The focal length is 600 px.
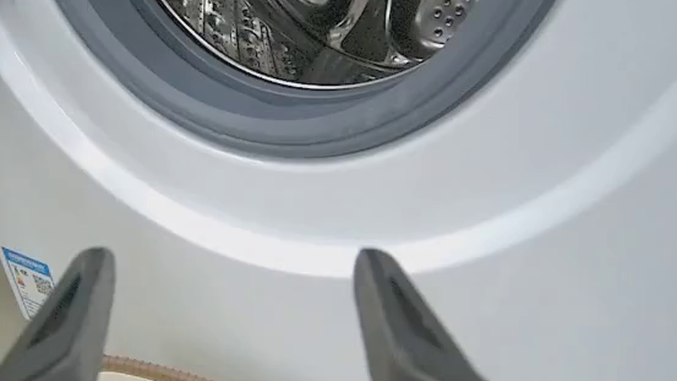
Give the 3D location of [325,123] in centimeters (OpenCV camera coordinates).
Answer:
(-0.9, -4.1, 37.5)

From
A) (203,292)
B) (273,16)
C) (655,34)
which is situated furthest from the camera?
(273,16)

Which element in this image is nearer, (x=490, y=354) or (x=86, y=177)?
(x=490, y=354)

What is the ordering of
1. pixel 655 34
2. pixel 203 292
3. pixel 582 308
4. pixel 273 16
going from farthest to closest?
pixel 273 16 > pixel 203 292 > pixel 582 308 > pixel 655 34

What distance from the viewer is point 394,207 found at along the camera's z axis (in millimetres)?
384

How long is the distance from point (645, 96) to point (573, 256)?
0.282 ft

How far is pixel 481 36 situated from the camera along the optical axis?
1.037 feet

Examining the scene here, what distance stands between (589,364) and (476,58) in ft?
0.613

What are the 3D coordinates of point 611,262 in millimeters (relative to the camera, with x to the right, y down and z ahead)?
(136, 37, 332)

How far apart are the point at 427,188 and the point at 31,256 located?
401 mm

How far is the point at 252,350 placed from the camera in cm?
48.4

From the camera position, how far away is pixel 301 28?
75.2 centimetres

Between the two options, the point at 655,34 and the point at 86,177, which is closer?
the point at 655,34

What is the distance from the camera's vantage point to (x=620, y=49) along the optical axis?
0.981 ft

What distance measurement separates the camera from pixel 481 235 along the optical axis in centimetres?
36.4

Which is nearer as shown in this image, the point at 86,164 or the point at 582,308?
the point at 582,308

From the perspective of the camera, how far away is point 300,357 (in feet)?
1.525

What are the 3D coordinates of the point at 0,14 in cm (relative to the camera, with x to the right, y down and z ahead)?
(-25.3, -13.6, 42.7)

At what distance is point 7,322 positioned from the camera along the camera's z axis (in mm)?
677

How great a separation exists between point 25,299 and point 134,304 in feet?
0.591

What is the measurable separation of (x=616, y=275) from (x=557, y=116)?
0.087m

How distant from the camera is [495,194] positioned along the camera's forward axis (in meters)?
0.355

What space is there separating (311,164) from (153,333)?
0.250 metres
